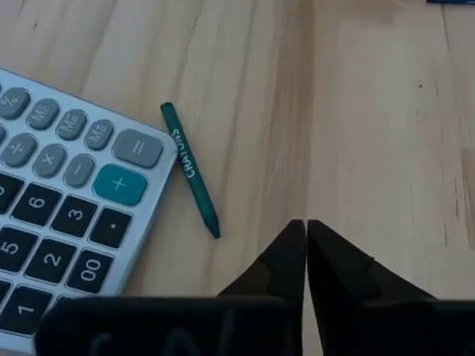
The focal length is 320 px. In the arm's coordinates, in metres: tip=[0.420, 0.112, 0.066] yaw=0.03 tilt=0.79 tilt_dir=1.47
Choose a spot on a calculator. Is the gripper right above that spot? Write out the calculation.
Calculator: pixel (43, 218)
Spot straight below the gripper: (282, 271)
Gap right in the picture ≈ -0.117 m
Gap up in the picture ≈ 0.018 m
Picture right, in the arm's axes = (cos(yaw), sin(yaw)) = (cos(0.03), sin(0.03)) = (1.000, 0.030)
Picture up, in the arm's axes = (-sin(yaw), cos(yaw)) = (-0.030, 1.000)
Move = gap right × picture right + gap up × picture up = -0.117 × (1.000, 0.030) + 0.018 × (-0.030, 1.000) = (-0.118, 0.014) m
New position = tip + move = (0.420, 0.112) + (-0.118, 0.014) = (0.302, 0.126) m
Length of the move = √((-0.118)² + 0.014²) = 0.119 m
Lined up (within 0.02 m)? 0.119 ≥ 0.02, so no
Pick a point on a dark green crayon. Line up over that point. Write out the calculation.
Dark green crayon: pixel (190, 170)
Spot straight below the gripper: (282, 271)
Gap right in the picture ≈ -0.054 m
Gap up in the picture ≈ 0.053 m
Picture right, in the arm's axes = (cos(yaw), sin(yaw)) = (cos(0.03), sin(0.03)) = (1.000, 0.030)
Picture up, in the arm's axes = (-sin(yaw), cos(yaw)) = (-0.030, 1.000)
Move = gap right × picture right + gap up × picture up = -0.054 × (1.000, 0.030) + 0.053 × (-0.030, 1.000) = (-0.056, 0.051) m
New position = tip + move = (0.420, 0.112) + (-0.056, 0.051) = (0.364, 0.163) m
Length of the move = √((-0.056)² + 0.051²) = 0.076 m
Lined up before the move (within 0.02 m)? 0.076 ≥ 0.02, so no
